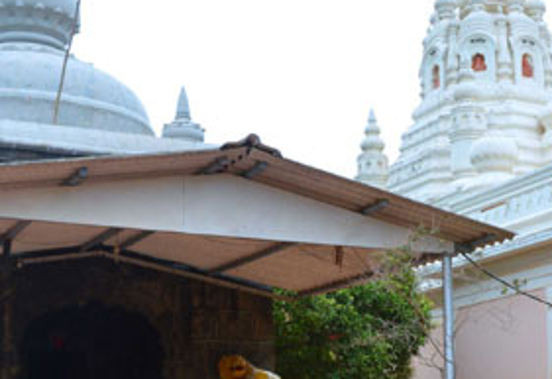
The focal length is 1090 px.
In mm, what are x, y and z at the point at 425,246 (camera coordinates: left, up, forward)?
(-1464, -555, 10650)

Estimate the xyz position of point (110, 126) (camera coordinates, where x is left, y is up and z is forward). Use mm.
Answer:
(2595, 981, 17979)

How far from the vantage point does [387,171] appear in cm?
4140

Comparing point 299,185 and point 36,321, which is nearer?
point 299,185

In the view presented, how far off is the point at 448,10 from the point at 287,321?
2247 centimetres

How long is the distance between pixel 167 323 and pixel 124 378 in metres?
0.94

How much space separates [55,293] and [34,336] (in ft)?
2.08

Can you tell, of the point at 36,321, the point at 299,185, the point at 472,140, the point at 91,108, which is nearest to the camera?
the point at 299,185

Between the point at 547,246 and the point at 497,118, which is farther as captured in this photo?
the point at 497,118

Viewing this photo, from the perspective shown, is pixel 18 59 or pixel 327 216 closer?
pixel 327 216

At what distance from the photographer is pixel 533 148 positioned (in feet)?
116

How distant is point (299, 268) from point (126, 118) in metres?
6.42

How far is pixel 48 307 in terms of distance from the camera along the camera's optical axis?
42.6 feet

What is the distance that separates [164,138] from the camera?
1709 centimetres

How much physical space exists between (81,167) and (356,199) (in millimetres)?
2658

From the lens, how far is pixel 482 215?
2539cm

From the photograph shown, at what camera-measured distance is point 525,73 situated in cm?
3940

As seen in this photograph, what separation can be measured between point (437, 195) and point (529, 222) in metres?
8.59

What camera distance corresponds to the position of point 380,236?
34.9ft

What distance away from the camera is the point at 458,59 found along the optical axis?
39206mm

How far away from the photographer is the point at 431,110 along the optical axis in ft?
129

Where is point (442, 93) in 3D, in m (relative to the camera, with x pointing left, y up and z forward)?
(-5.94, 3.44, 38.86)

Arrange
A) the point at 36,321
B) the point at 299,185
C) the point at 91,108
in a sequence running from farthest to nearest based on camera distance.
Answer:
the point at 91,108 → the point at 36,321 → the point at 299,185
